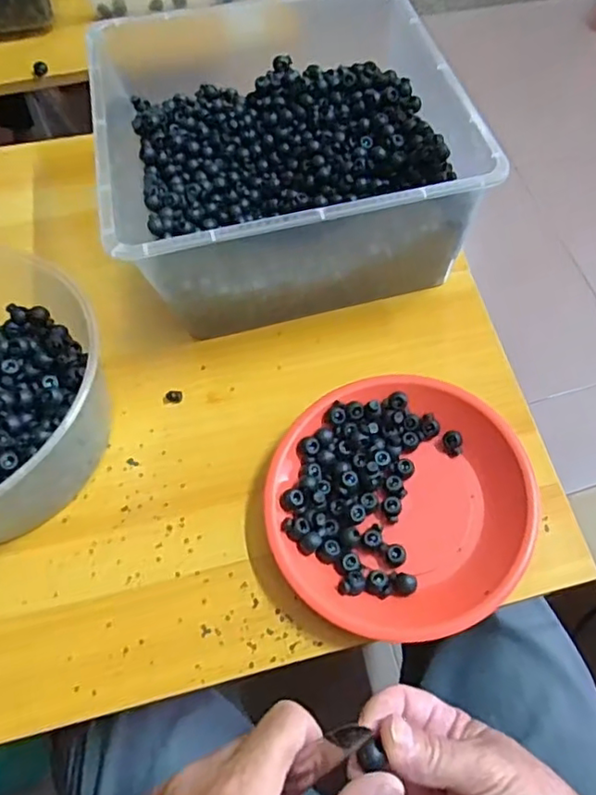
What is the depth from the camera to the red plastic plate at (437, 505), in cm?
45.0
